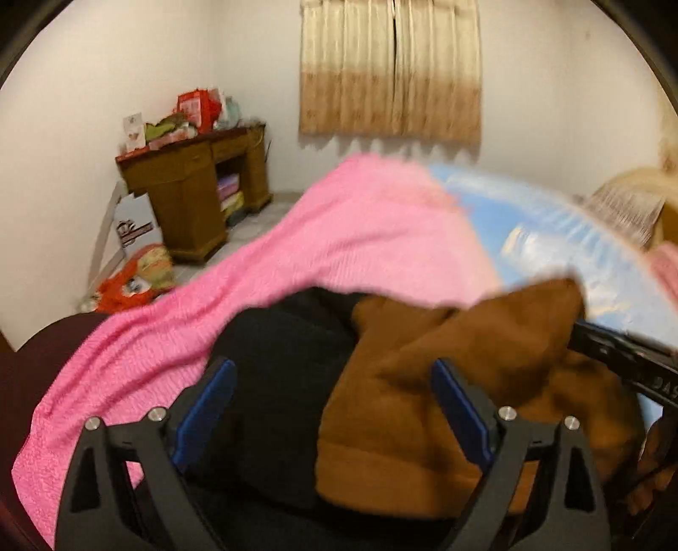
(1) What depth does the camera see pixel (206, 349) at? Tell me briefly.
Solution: It's about 22 cm away.
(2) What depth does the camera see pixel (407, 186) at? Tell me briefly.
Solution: It's about 71 cm away.
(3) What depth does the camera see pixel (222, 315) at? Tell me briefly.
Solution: It's about 26 cm away.
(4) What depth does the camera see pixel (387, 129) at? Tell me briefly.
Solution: It's about 162 cm away.
